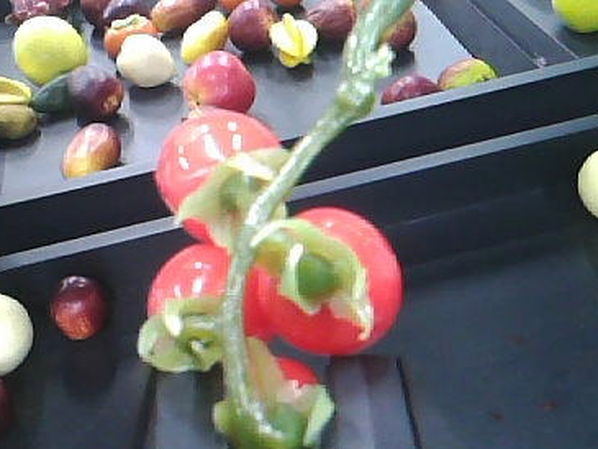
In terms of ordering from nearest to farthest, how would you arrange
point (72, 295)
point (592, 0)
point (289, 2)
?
1. point (72, 295)
2. point (592, 0)
3. point (289, 2)

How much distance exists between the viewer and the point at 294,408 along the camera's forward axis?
10.3cm

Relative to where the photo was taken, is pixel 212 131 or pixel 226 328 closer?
pixel 226 328

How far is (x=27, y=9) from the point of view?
136.2 cm

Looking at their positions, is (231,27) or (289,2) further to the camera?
(289,2)

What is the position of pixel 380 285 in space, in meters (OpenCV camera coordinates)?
(0.012, 0.009, 0.122)

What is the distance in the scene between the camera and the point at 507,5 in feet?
4.051

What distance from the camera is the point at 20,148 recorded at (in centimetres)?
117.0

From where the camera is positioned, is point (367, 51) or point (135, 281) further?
point (135, 281)

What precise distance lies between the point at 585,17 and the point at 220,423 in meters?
1.216

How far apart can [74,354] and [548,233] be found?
0.528 meters

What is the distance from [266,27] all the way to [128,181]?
42.5 centimetres

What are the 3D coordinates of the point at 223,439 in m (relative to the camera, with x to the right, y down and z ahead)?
(-0.009, 0.026, 0.099)

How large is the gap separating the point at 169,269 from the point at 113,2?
132.9 cm

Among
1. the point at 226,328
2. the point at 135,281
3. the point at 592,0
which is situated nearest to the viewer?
the point at 226,328

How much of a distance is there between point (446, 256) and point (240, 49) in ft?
1.949

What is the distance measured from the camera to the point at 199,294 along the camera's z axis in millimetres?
115

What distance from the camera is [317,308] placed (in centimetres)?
11.3

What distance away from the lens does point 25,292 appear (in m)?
0.875

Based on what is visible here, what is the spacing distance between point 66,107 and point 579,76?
0.720 meters

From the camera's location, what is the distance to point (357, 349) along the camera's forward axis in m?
0.117

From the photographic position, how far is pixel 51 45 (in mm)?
1223

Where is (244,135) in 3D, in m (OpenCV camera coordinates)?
(-0.011, -0.018, 0.160)
